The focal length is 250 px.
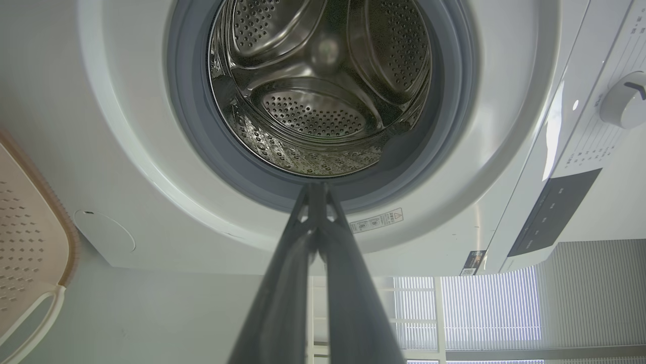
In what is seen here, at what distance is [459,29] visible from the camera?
23.7 cm

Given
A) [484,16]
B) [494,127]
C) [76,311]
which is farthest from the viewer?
[76,311]

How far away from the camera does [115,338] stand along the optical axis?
52.4 cm

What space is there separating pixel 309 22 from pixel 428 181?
0.459m

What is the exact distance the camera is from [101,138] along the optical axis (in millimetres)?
313

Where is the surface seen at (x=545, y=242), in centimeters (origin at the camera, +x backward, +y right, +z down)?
(-38.9, 36.3, 10.9)

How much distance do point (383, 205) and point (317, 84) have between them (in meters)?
0.409

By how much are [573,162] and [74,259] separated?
26.06 inches

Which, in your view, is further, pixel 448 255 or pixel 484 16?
pixel 448 255

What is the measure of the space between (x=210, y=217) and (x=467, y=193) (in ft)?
1.252

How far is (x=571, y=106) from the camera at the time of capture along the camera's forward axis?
0.840 feet

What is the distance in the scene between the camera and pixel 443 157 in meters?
0.316

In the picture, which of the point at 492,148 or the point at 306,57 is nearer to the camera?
the point at 492,148

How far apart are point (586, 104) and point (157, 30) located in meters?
0.467

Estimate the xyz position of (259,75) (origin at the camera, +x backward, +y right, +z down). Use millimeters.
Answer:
(-646, -161, -261)

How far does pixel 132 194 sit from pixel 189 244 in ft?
0.394

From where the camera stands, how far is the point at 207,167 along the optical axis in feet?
1.162

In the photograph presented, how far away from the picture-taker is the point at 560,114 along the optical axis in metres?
0.261

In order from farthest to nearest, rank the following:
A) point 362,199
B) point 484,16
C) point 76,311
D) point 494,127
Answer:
point 76,311
point 362,199
point 494,127
point 484,16

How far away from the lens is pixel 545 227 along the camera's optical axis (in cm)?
36.5

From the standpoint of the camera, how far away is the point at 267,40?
59.8 cm

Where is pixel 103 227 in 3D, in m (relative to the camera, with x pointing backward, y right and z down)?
(-0.423, -0.381, 0.091)

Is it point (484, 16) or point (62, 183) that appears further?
point (62, 183)
